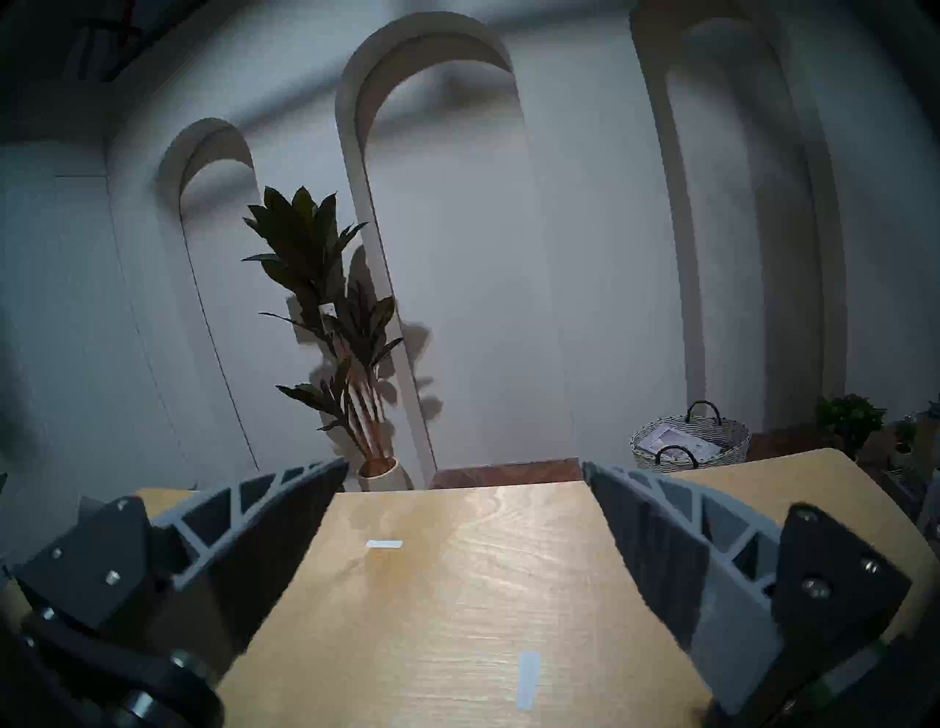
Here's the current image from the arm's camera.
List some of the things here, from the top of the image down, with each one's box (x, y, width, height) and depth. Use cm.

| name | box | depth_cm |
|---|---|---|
| tall green potted plant | [244, 187, 161, 302] | 137.6 |
| white wicker basket | [631, 400, 120, 73] | 117.8 |
| white plant pot | [357, 459, 51, 33] | 171.8 |
| white tape strip | [517, 652, 23, 59] | 22.5 |

